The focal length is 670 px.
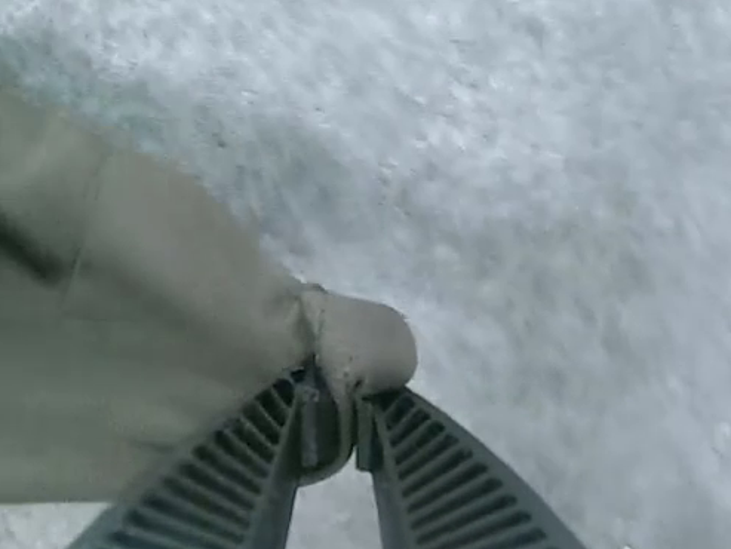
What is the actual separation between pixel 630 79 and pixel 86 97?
7.35 inches

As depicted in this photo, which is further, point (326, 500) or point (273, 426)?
point (326, 500)

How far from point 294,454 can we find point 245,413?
0.036 feet

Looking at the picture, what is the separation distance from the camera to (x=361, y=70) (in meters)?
0.22

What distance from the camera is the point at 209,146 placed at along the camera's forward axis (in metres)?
0.22

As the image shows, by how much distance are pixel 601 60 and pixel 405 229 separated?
0.314ft

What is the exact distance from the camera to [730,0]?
0.822 feet

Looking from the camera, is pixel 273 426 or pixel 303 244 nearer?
pixel 273 426

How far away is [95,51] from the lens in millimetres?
207

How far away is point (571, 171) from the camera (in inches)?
9.50

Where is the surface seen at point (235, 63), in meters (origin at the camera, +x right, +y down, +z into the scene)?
(-0.041, -0.067, 0.215)

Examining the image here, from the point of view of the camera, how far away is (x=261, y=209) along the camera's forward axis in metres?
0.22

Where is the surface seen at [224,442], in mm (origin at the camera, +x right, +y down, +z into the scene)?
(-22, 27, 108)

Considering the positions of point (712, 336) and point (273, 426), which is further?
point (712, 336)

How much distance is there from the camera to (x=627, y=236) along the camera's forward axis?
24.7cm

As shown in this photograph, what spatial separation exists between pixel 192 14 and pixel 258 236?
0.07 metres

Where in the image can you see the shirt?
(83, 301)

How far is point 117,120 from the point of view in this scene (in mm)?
210
